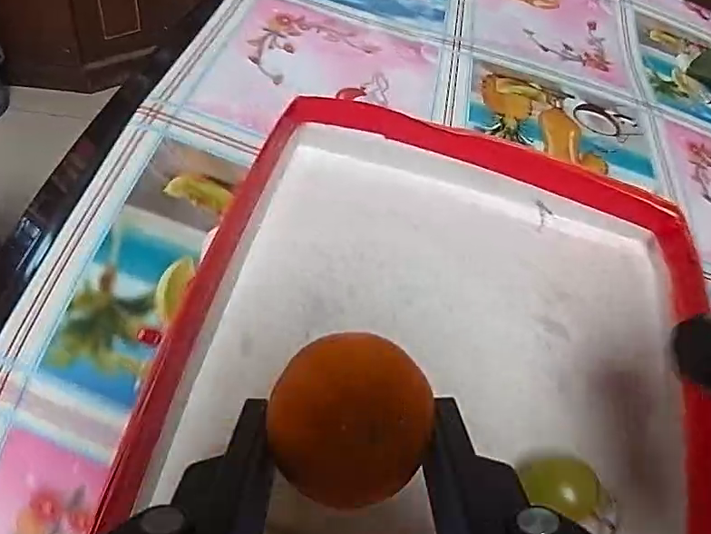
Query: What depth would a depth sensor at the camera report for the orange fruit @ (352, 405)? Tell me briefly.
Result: I'd estimate 9.8 cm.
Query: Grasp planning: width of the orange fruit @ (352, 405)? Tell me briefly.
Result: Best guess: 3.1 cm.
